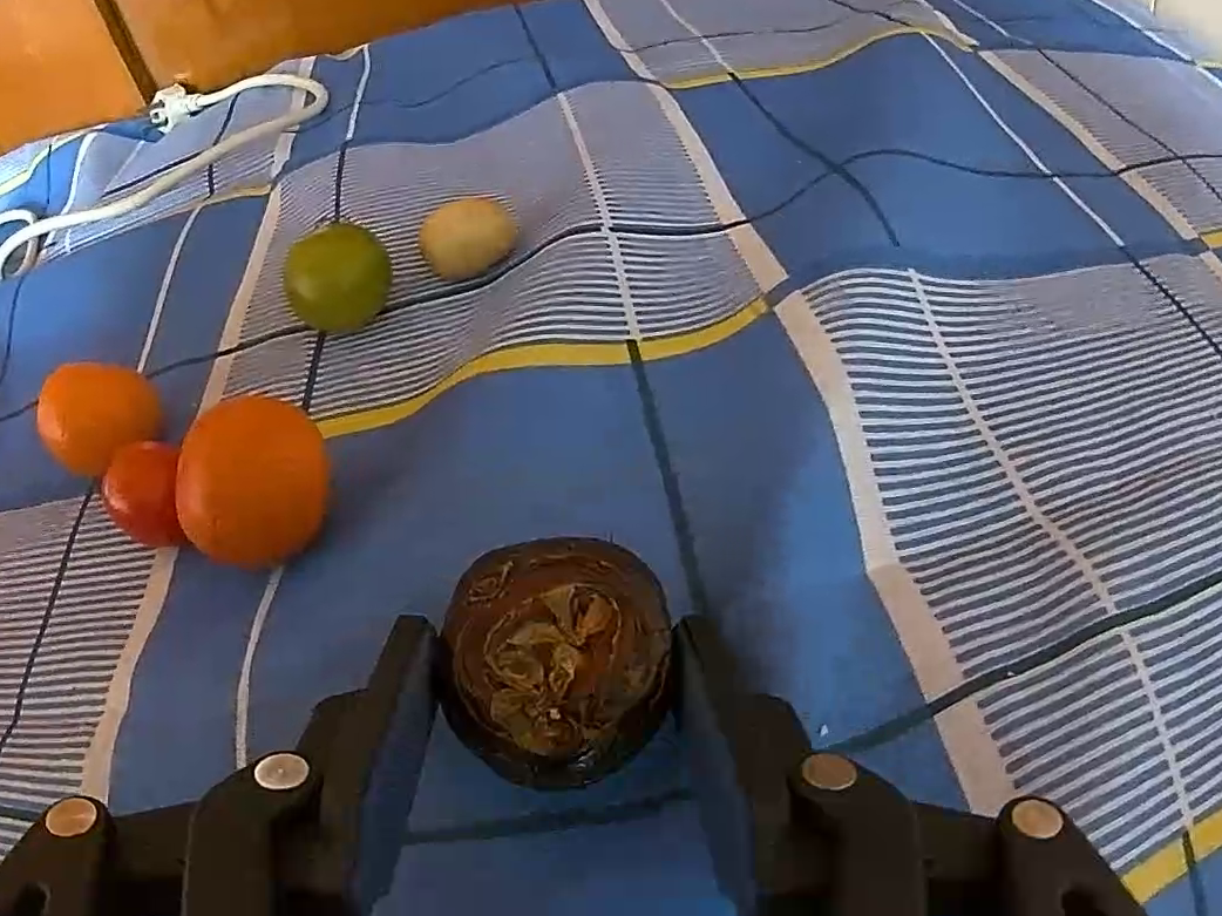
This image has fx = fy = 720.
| the dark brown round fruit at pixel <559, 662> z distance from camera (inches) | 4 |
| deeper of the red tomato and the green fruit at pixel <334, 277> | green fruit |
